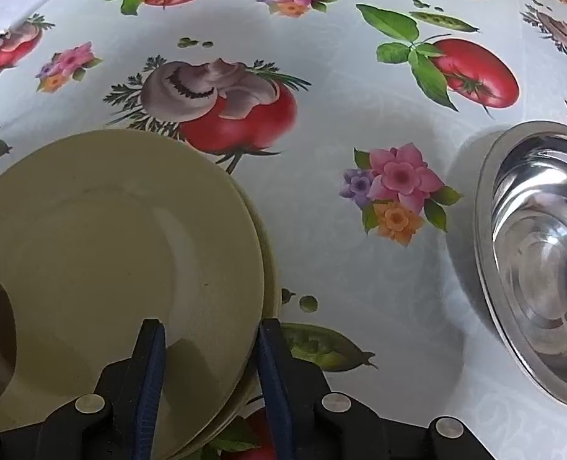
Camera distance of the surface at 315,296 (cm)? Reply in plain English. It's about 15.9 centimeters away.
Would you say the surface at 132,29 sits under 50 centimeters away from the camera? Yep.
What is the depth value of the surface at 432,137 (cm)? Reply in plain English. Depth: 19.4 centimeters.
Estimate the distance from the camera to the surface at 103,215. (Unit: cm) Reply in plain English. Its depth is about 14.9 centimeters.
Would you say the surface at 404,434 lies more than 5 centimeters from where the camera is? Yep.
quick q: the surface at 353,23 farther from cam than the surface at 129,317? Yep.
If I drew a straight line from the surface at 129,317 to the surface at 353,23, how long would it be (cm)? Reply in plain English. 23.5 centimeters
